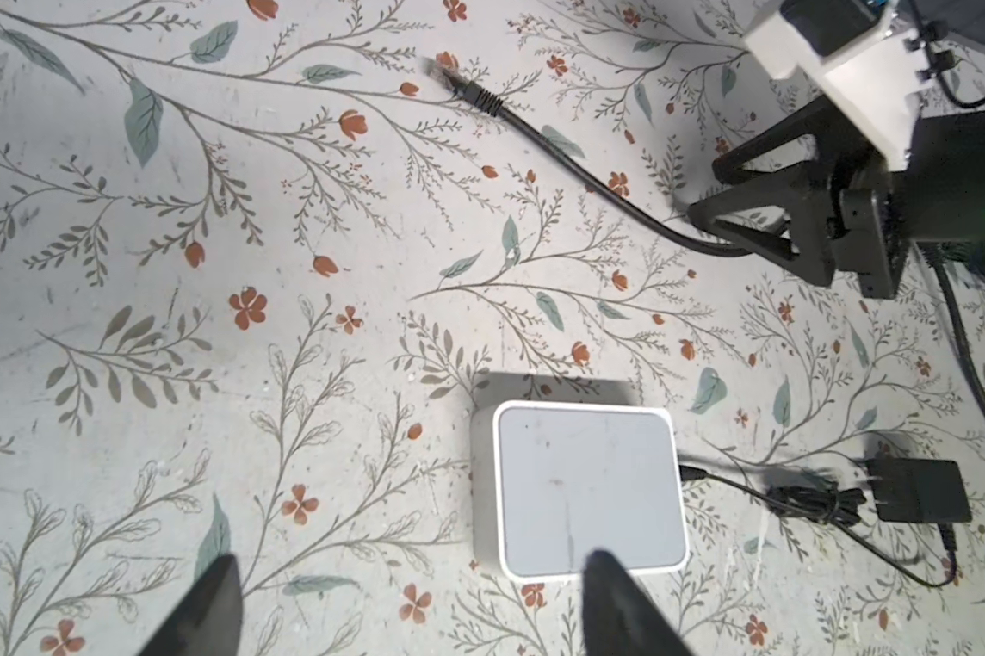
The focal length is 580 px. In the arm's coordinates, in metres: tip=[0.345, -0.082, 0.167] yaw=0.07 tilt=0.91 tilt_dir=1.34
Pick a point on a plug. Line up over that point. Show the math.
Plug: pixel (919, 489)
Where the gripper would land: (265, 545)
Offset right in the image ≈ 0.376 m
Offset up in the image ≈ 0.020 m
Image right, in the arm's axes = (cos(yaw), sin(yaw)) = (cos(0.07), sin(0.07)) = (0.998, 0.070)
Image up, in the arm's axes = (-sin(yaw), cos(yaw)) = (-0.070, 0.998)
Move = offset right × image right + offset up × image up = 0.376 × (0.998, 0.070) + 0.020 × (-0.070, 0.998) = (0.374, 0.046) m
Target = tip + move = (0.345, -0.082) + (0.374, 0.046) = (0.719, -0.036) m
Length of the move = √(0.374² + 0.046²) = 0.377 m
Lined up already (within 0.02 m)? 0.377 ≥ 0.02, so no
